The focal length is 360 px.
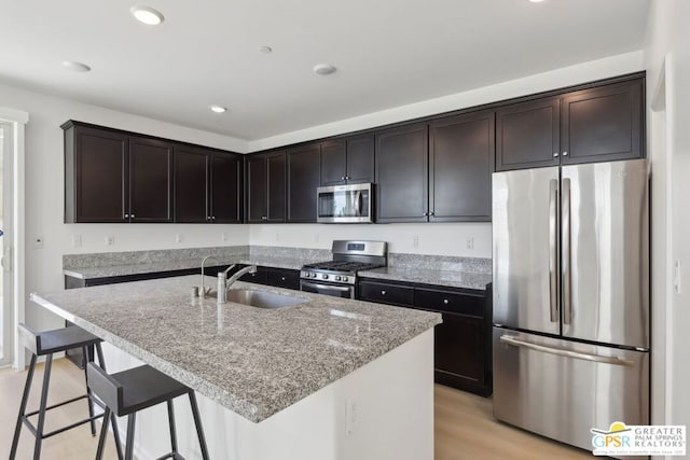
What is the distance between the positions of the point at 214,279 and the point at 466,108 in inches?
100

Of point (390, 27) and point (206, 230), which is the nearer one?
point (390, 27)

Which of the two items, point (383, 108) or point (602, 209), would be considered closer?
point (602, 209)

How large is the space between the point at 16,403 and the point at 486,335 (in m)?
3.64

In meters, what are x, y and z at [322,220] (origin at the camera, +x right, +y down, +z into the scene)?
(-0.25, -0.11, 4.14)

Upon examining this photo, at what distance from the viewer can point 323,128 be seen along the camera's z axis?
15.0 feet

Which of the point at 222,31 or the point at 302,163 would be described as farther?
the point at 302,163

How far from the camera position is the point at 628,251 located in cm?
203

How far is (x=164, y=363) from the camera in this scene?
1123mm

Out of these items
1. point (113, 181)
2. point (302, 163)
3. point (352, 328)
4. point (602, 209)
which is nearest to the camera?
point (352, 328)

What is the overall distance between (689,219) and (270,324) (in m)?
1.52

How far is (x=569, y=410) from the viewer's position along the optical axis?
220cm

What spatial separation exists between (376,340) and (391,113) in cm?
317

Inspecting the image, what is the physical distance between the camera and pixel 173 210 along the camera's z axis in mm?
4203

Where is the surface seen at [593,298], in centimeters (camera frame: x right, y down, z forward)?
(147, 41, 213)

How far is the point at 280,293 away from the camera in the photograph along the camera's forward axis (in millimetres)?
2203

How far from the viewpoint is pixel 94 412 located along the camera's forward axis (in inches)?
95.7

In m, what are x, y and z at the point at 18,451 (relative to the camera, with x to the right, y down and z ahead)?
(-1.92, 1.31, 2.12)

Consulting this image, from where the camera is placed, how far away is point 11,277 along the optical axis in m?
3.42

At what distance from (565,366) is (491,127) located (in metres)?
1.86

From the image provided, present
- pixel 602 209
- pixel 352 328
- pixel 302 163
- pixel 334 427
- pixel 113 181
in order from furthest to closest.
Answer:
pixel 302 163
pixel 113 181
pixel 602 209
pixel 352 328
pixel 334 427

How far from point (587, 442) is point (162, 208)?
170 inches

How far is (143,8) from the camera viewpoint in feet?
6.81
